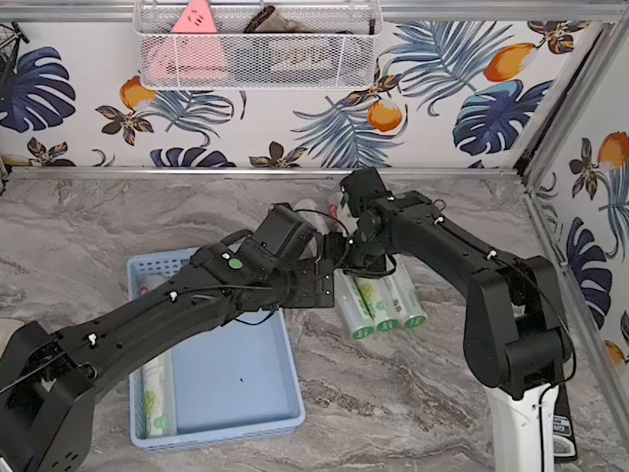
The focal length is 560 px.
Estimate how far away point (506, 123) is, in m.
1.196
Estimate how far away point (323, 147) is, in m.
1.245
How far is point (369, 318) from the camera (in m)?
0.972
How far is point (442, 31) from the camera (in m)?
1.021
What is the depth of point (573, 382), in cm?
93.9
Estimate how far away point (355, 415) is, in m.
0.903
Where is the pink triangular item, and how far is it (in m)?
(189, 55), 0.887 m
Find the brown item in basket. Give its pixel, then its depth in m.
(268, 21), 0.923 m
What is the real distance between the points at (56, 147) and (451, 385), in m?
0.937
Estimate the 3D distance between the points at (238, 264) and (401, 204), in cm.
27.8
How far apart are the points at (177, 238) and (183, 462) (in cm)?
44.1
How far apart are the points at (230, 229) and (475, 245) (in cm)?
56.9
